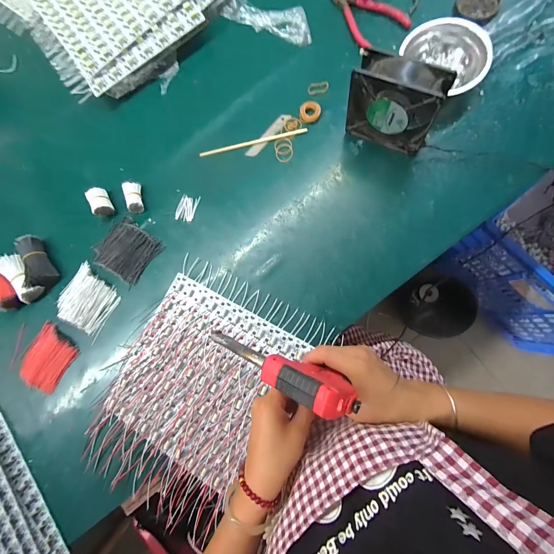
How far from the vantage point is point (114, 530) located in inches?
40.05

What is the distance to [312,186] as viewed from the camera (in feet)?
1.553

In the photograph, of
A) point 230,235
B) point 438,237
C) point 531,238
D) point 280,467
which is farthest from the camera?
point 531,238

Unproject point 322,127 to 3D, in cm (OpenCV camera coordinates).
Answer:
(7.6, -25.4, 47.7)

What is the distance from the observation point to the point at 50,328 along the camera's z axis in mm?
498

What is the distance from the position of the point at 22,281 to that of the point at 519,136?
84.5 centimetres

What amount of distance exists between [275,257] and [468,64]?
1.380ft

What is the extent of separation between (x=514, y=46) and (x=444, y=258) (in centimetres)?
61.4

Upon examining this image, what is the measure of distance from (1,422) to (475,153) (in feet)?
2.919

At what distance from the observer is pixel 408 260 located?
16.16 inches

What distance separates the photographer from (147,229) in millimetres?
496

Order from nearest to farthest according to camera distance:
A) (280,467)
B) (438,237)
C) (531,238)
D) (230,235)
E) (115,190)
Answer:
1. (280,467)
2. (438,237)
3. (230,235)
4. (115,190)
5. (531,238)

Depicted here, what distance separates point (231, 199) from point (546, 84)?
519 mm

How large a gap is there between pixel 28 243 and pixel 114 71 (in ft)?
1.146

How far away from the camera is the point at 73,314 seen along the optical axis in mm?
477

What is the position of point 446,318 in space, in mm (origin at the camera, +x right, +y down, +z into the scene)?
(582, 144, 963)

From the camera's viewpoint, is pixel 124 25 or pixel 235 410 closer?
pixel 235 410

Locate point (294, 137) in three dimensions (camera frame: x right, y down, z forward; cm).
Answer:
(2.9, -23.8, 47.9)

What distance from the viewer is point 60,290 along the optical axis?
1.658 feet

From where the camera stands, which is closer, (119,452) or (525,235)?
(119,452)

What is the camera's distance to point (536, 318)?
0.803 meters

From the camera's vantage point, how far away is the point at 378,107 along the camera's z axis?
391 millimetres

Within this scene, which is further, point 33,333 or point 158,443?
point 33,333
